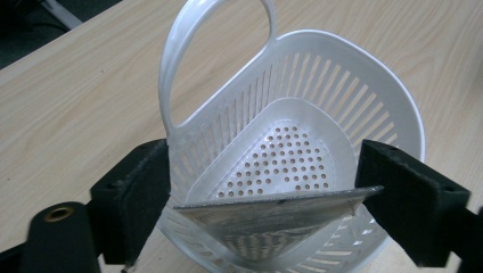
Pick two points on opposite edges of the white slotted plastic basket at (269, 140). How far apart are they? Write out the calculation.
True size ≈ 13.5 cm
Edges: (167, 135), (422, 137)
Size in the image = √((422 − 167)² + (137 − 135)²) = 255 px
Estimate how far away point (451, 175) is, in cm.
23.0
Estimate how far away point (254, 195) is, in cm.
21.6
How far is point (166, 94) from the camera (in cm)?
10.7
